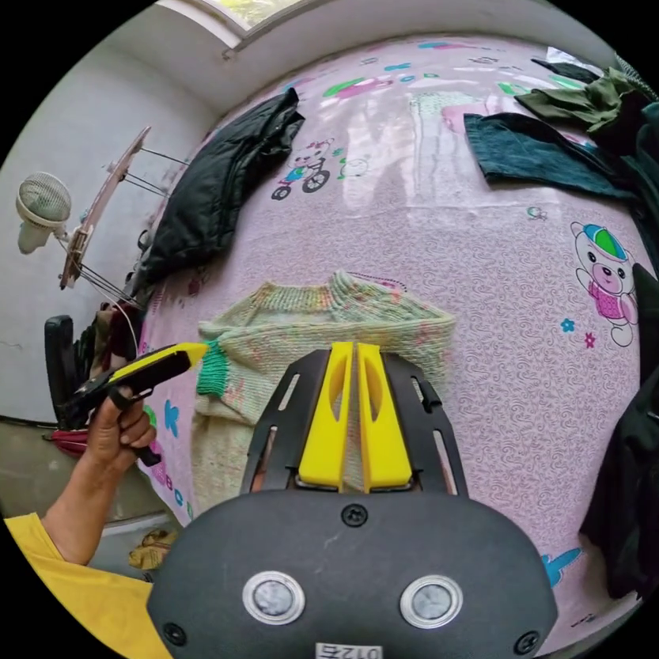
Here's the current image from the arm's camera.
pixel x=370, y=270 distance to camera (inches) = 10.1
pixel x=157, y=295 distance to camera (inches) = 25.5
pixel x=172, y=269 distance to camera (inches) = 18.6
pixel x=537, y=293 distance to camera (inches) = 6.3
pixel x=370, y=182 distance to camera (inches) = 11.6
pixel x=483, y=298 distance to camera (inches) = 7.4
